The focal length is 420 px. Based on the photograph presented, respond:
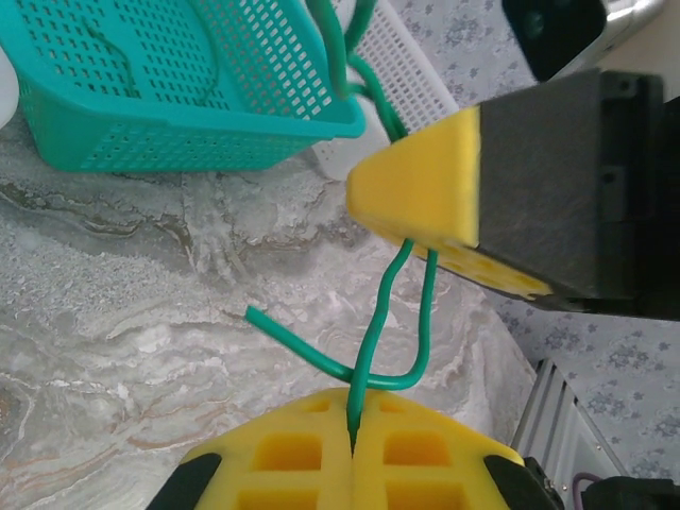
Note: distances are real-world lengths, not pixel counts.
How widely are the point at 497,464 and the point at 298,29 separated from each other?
1.382ft

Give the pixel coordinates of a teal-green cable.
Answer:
(374,320)

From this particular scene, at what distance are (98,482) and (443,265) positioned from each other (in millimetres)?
210

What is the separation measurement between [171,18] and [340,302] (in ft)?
1.104

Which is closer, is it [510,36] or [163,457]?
[163,457]

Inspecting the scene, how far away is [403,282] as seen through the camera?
0.480m

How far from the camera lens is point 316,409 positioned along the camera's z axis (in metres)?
0.081

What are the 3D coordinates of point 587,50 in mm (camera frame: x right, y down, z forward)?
(81, -68, 138)

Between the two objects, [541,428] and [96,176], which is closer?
[96,176]

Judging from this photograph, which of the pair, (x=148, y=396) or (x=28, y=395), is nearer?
(x=28, y=395)

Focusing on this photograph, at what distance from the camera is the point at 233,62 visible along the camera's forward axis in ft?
1.422

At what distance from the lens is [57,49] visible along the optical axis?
31.5cm

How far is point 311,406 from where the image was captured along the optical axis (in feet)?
0.267

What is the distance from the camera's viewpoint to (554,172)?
10.2 cm

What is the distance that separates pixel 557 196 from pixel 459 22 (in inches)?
23.30

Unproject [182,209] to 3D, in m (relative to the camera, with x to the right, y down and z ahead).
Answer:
(-0.128, -0.036, 0.326)

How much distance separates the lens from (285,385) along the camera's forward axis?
313 mm

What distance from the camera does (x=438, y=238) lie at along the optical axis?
0.106m
